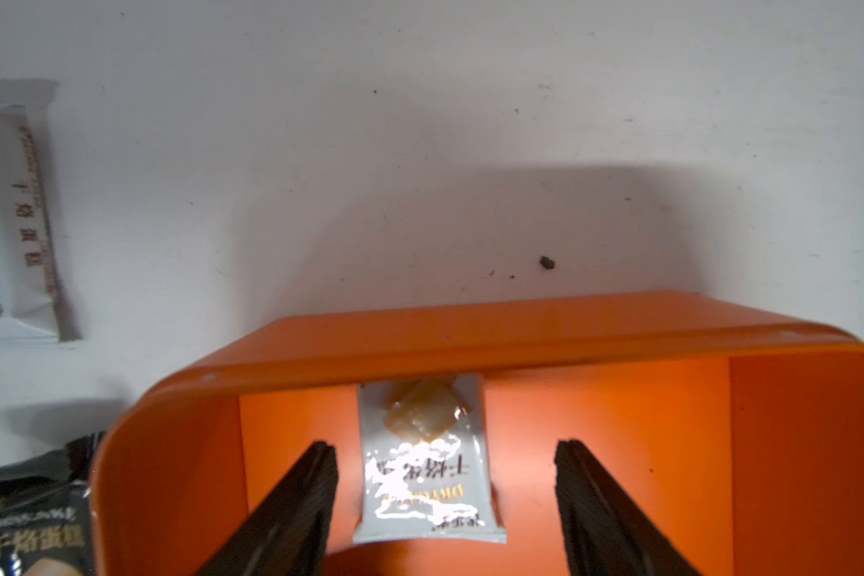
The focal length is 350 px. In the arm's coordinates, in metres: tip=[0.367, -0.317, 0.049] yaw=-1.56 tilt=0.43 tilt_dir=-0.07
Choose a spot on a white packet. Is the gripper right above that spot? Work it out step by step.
White packet: pixel (427, 487)
Spot straight below the gripper: (446, 413)
Gap right in the image ~ -0.007 m
Gap up in the image ~ -0.026 m
Image right, in the arm's axes = (cos(yaw), sin(yaw)) = (cos(-1.56), sin(-1.56)) = (0.011, -1.000)
Image up, in the arm's axes = (-sin(yaw), cos(yaw)) = (1.000, 0.011)
Move = gap right * image right + gap up * image up = -0.007 * (0.011, -1.000) + (-0.026) * (1.000, 0.011) = (-0.026, 0.007) m
Goal = tip + move = (0.367, -0.317) + (-0.026, 0.007) = (0.341, -0.310) m
Length of the move = sqrt((-0.026)**2 + 0.007**2) = 0.027 m
Lined up (within 0.02 m)? 0.027 >= 0.02, so no
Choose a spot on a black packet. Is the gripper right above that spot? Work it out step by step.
Black packet: pixel (36, 544)
Spot straight below the gripper: (446, 413)
Gap right in the image ~ -0.137 m
Gap up in the image ~ -0.041 m
Image right, in the arm's axes = (cos(yaw), sin(yaw)) = (cos(-1.56), sin(-1.56)) = (0.011, -1.000)
Image up, in the arm's axes = (-sin(yaw), cos(yaw)) = (1.000, 0.011)
Move = gap right * image right + gap up * image up = -0.137 * (0.011, -1.000) + (-0.041) * (1.000, 0.011) = (-0.043, 0.137) m
Goal = tip + move = (0.367, -0.317) + (-0.043, 0.137) = (0.324, -0.180) m
Length of the move = sqrt((-0.043)**2 + 0.137**2) = 0.144 m
Lined up (within 0.02 m)? 0.144 >= 0.02, so no
